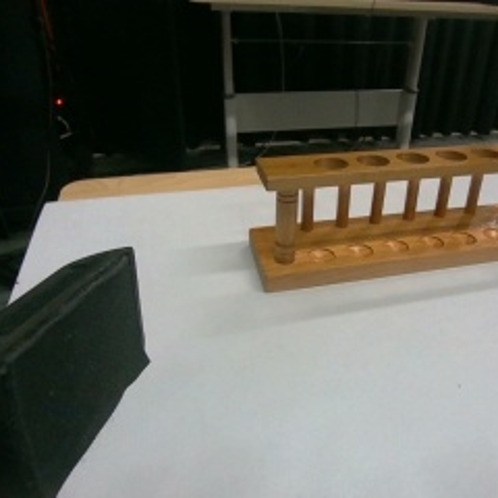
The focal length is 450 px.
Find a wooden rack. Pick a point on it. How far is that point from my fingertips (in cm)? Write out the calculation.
Where the fingertips would meet: pixel (353, 279), depth ≈ 11.4 cm
Wooden rack: pixel (314, 254), depth ≈ 33.6 cm
Forward = object depth - fingertip depth = 33.6 - 11.4 = 22.2 cm
Right of the fingertips ≈ -1.0 cm
Down from the fingertips ≈ -0.4 cm
Distance = √(forward² + right² + down²) = √(22.2² + (-1.0)² + (-0.4)²) = 22.2 cm
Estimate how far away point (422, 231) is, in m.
0.370
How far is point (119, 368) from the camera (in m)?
0.080
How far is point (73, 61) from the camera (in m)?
1.771
